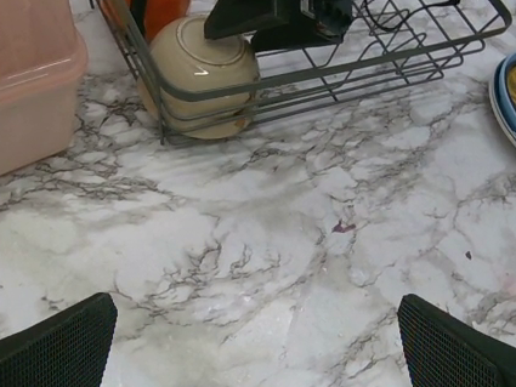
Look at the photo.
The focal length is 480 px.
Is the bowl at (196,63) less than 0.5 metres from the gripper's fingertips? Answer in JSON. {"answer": true}
